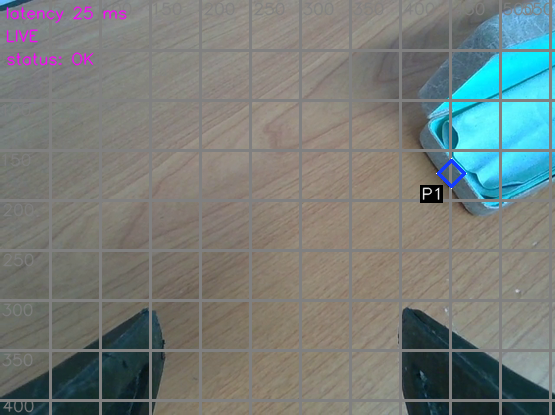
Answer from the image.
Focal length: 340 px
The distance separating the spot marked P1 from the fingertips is 6 in.
